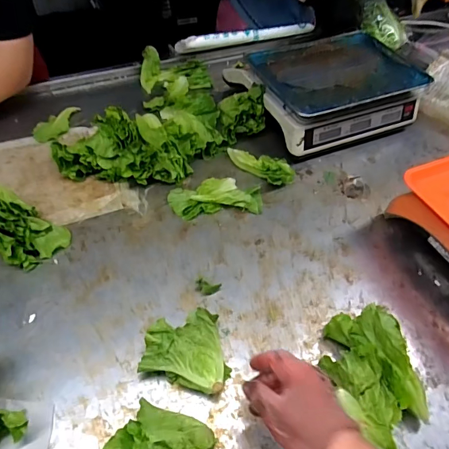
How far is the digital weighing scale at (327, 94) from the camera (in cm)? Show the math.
Edges: (222, 71), (432, 80)
True span ≈ 45.9 cm
Span in the image = √((432 − 222)² + (80 − 71)²) = 210 px
Focal length ≈ 400 px
Depth = focal length × true span / span in the image = 400 × 45.9 / 210 = 87.4 cm
